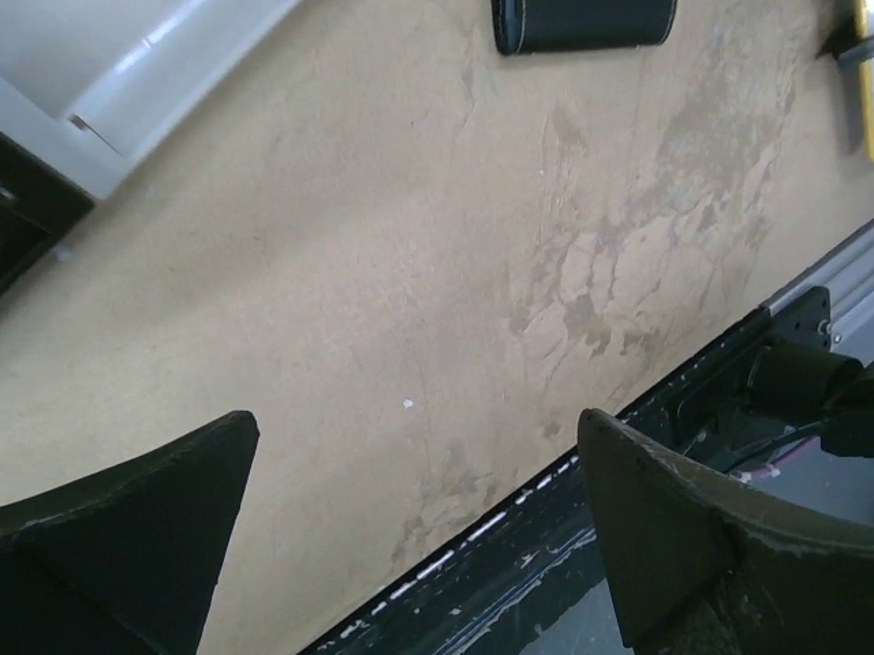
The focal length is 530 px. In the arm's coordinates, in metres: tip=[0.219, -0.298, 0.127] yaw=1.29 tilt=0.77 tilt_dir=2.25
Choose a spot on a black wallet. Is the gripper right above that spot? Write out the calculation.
Black wallet: pixel (529, 26)
Going straight down, the gripper lands at: (301, 337)
Error right in the picture ≈ 0.105 m
Error up in the picture ≈ 0.142 m
Picture right, in the arm's axes = (cos(yaw), sin(yaw)) = (cos(1.29), sin(1.29)) = (0.277, 0.961)
Picture up, in the arm's axes = (-sin(yaw), cos(yaw)) = (-0.961, 0.277)
Move = error right × picture right + error up × picture up = 0.105 × (0.277, 0.961) + 0.142 × (-0.961, 0.277) = (-0.107, 0.140) m
Goal = tip + move = (0.219, -0.298) + (-0.107, 0.140) = (0.112, -0.158) m
Distance to move = √((-0.107)² + 0.140²) = 0.176 m
Lined up (within 0.02 m)? 0.176 ≥ 0.02, so no
